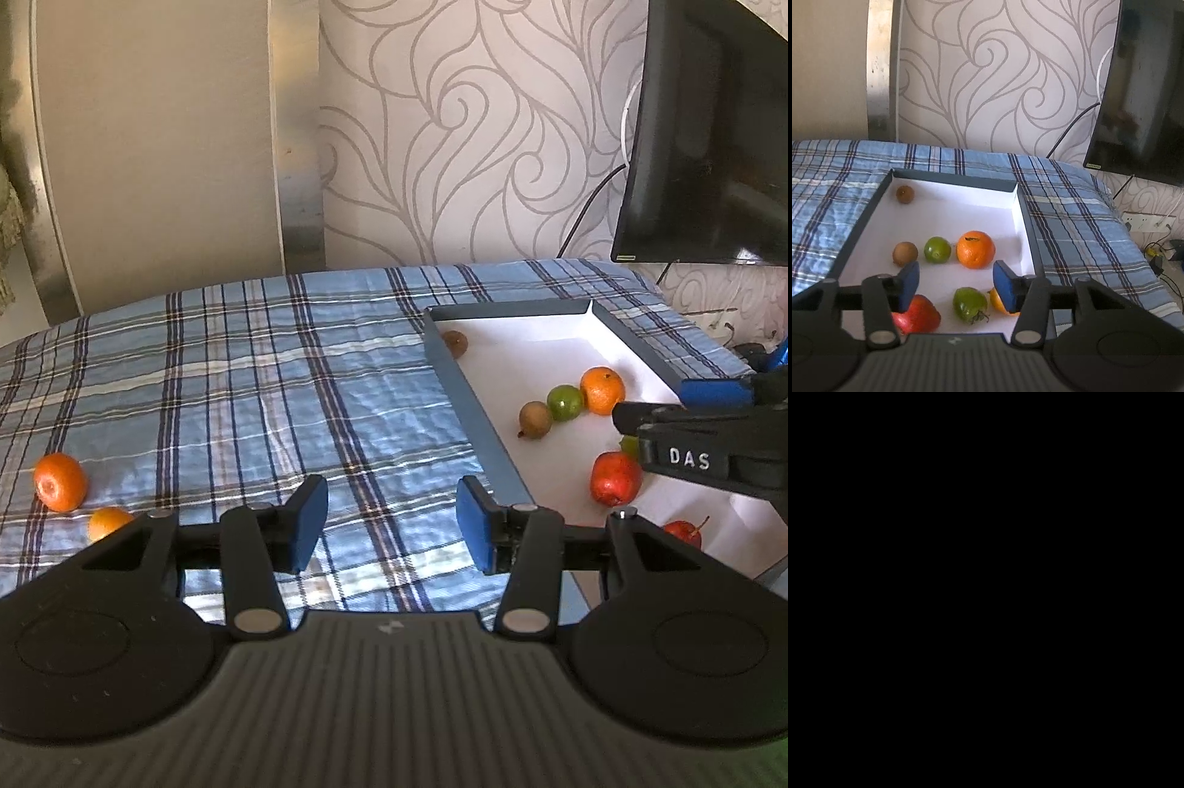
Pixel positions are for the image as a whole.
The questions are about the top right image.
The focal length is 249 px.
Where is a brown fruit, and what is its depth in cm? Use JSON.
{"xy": [905, 194], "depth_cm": 31.3}
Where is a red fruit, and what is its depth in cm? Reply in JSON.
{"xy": [920, 315], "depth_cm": 16.2}
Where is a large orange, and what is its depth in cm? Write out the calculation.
Position in the image: (975, 250)
Edges: (955, 250), (995, 250)
Size in the image = 995 − 955 = 40 px
True size ≈ 3.8 cm
Distance = focal length × true size ÷ size in the image = 249 × 3.8 ÷ 40 = 23.7 cm
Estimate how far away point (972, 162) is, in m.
0.421
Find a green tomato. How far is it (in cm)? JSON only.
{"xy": [969, 304], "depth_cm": 18.1}
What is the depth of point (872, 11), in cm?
34.7
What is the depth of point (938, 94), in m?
0.515
